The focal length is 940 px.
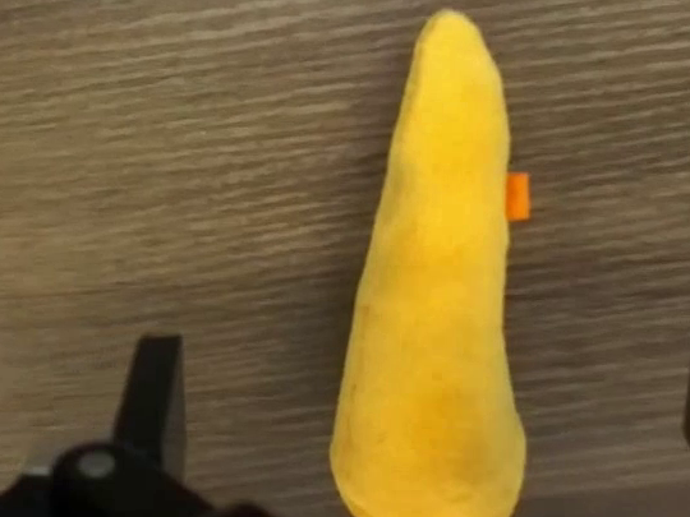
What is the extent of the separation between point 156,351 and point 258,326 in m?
0.083

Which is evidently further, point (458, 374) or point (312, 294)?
point (312, 294)

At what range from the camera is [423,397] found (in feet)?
0.626

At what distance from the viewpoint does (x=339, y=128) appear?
217 millimetres

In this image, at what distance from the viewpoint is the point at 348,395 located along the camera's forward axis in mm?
202

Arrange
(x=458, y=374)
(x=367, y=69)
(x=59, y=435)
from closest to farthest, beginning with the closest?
(x=458, y=374) → (x=367, y=69) → (x=59, y=435)

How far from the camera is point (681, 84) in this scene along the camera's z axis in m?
0.212

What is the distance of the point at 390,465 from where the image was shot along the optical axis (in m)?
0.193

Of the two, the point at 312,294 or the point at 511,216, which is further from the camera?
the point at 312,294

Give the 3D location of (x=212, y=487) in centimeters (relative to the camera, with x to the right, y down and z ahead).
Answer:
(-3.4, 5.9, 23.9)

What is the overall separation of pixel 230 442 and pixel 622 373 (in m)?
0.097

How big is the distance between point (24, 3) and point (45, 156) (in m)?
0.036

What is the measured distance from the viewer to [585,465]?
0.766 feet

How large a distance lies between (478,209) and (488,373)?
0.111ft

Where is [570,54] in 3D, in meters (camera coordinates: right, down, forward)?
(0.050, -0.045, 0.212)

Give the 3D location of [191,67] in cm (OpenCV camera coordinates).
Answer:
(-3.6, -4.5, 21.5)

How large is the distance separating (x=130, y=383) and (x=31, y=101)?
0.110 meters

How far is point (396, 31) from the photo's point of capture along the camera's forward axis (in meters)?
0.212

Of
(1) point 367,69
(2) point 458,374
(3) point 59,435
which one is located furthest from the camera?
(3) point 59,435

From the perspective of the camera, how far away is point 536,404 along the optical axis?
0.757ft

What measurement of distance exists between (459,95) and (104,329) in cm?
10.5

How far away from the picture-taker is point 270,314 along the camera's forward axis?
228 millimetres

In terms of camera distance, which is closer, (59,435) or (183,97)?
(183,97)
